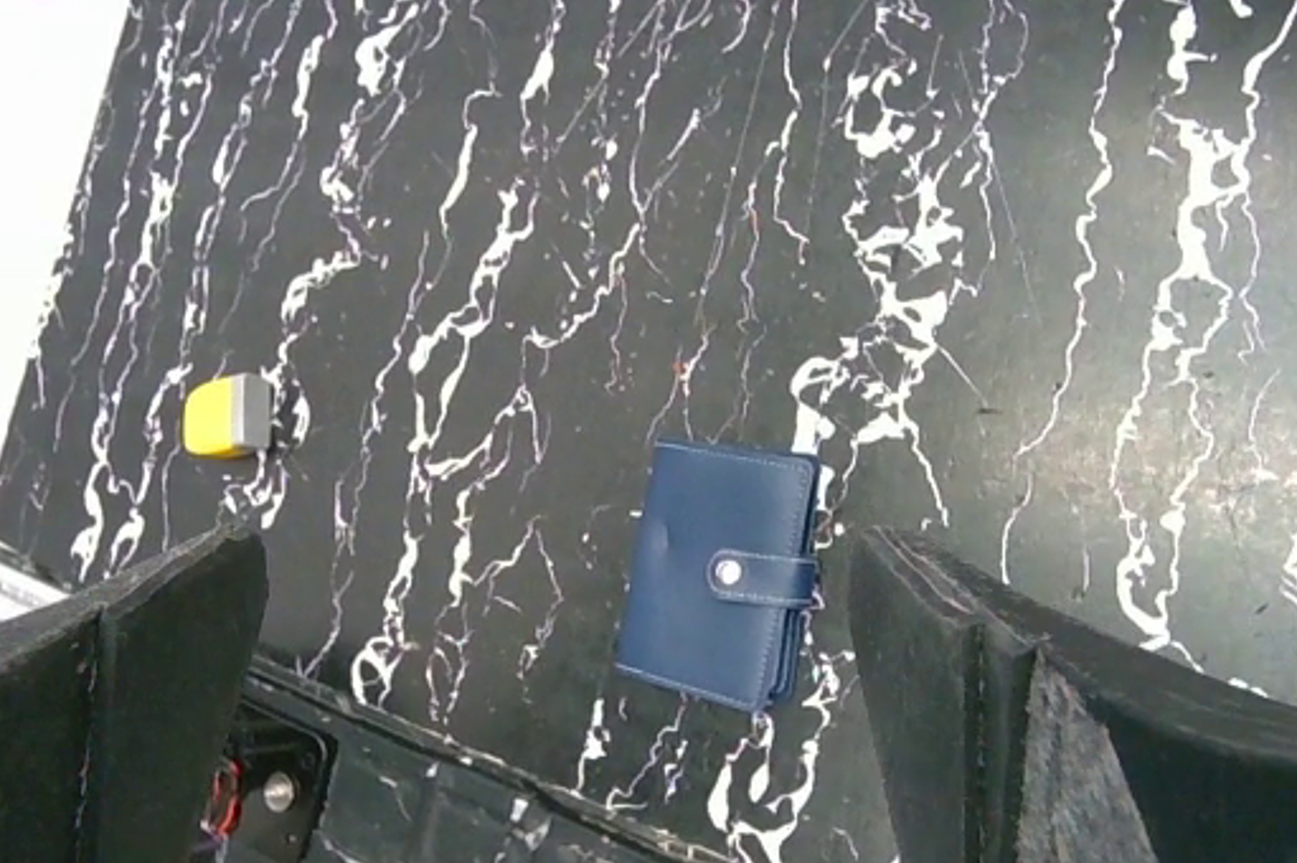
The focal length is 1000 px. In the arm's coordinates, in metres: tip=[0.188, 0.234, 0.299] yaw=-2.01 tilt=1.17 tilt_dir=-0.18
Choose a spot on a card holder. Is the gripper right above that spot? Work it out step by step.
Card holder: at (722, 574)
Where the gripper would land: (943, 612)
Offset right in the image ≈ -0.083 m
Offset up in the image ≈ 0.016 m
Image right, in the arm's axes = (cos(yaw), sin(yaw)) = (cos(-2.01), sin(-2.01)) = (-0.425, -0.905)
Image up, in the arm's axes = (-sin(yaw), cos(yaw)) = (0.905, -0.425)
Move = offset right × image right + offset up × image up = -0.083 × (-0.425, -0.905) + 0.016 × (0.905, -0.425) = (0.050, 0.068) m
New position = tip + move = (0.188, 0.234) + (0.050, 0.068) = (0.238, 0.302) m
Distance to move = √(0.050² + 0.068²) = 0.084 m
Lined up (within 0.02 m)? 0.084 ≥ 0.02, so no
